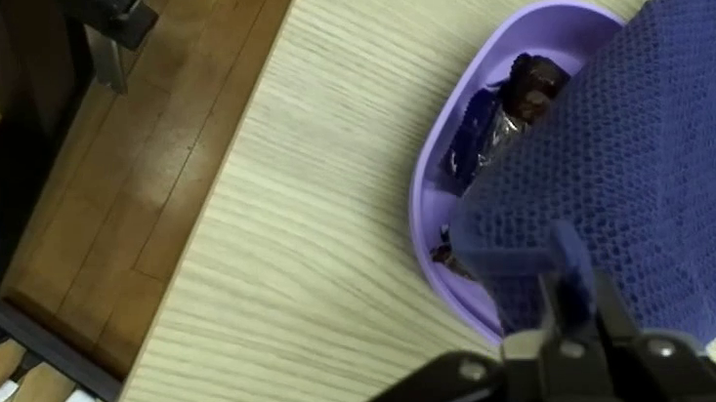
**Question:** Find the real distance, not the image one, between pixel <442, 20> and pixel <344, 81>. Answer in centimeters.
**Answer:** 6.4 cm

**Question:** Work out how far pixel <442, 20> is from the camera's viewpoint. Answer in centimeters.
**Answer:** 36.1 cm

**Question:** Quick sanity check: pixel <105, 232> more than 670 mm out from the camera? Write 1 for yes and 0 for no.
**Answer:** 1

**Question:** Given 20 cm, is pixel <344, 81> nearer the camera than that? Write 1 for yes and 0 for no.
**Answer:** 0

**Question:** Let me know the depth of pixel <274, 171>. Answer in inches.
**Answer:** 12.6 in

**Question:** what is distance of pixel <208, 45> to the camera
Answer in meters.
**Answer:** 1.084 m

